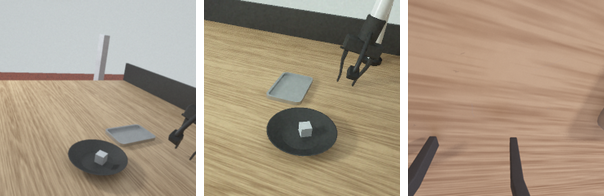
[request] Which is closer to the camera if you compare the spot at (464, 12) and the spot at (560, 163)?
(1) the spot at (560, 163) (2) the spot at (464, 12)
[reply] (2)
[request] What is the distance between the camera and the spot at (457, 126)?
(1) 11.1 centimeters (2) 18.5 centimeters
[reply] (1)
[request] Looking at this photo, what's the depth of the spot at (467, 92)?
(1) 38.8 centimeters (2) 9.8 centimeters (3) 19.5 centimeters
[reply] (2)
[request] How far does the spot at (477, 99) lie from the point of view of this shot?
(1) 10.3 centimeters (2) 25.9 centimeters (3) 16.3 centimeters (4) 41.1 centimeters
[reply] (1)
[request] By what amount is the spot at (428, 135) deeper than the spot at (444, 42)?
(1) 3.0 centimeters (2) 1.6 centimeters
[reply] (1)
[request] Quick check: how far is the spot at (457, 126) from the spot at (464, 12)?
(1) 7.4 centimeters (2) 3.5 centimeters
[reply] (1)
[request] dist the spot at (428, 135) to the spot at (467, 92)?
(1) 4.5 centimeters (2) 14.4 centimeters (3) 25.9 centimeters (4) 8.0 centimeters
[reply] (1)
